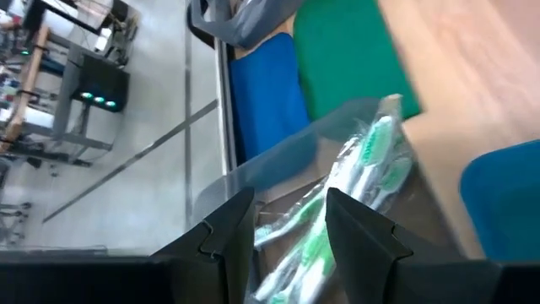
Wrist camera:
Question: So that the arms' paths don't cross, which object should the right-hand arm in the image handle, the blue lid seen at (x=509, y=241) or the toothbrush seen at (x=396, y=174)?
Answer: The blue lid

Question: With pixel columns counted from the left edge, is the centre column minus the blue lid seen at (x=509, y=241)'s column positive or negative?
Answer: Negative

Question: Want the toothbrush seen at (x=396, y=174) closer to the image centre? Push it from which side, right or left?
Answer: Right

